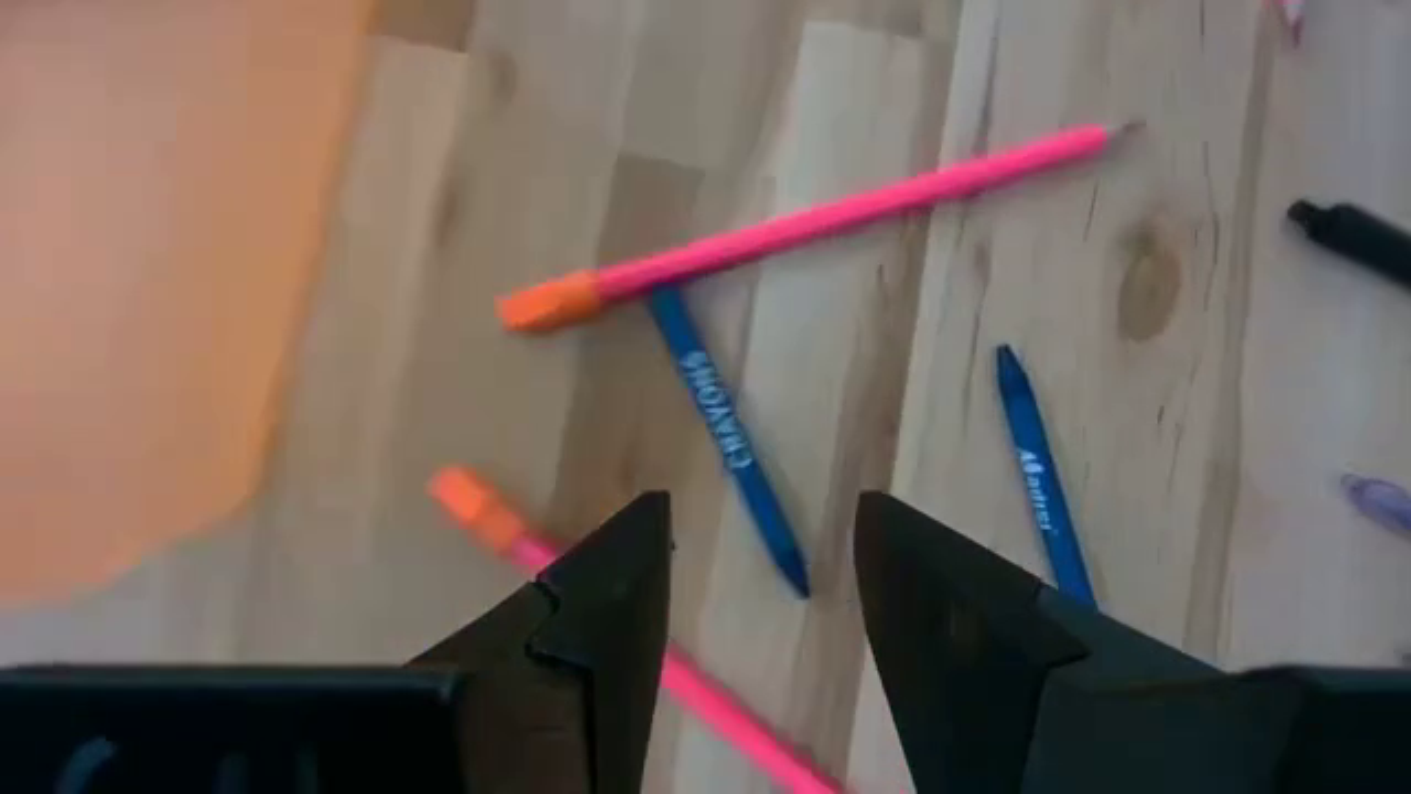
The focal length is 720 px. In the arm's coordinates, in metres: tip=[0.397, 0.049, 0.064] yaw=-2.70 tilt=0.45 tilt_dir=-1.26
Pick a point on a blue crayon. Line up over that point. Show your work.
Blue crayon: pixel (726, 437)
Spot straight below the gripper: (732, 506)
Error right in the picture: about -0.002 m
Error up in the picture: about 0.017 m
Picture right, in the arm's axes = (cos(yaw), sin(yaw)) = (cos(-2.70), sin(-2.70)) = (-0.904, -0.427)
Picture up, in the arm's axes = (-sin(yaw), cos(yaw)) = (0.427, -0.904)
Move = error right * picture right + error up * picture up = -0.002 * (-0.904, -0.427) + 0.017 * (0.427, -0.904) = (0.009, -0.015) m
Goal = tip + move = (0.397, 0.049) + (0.009, -0.015) = (0.406, 0.034) m
Length of the move = sqrt(0.009^2 + (-0.015)^2) = 0.017 m
Already lined up (within 0.02 m)? 0.017 < 0.02, so yes
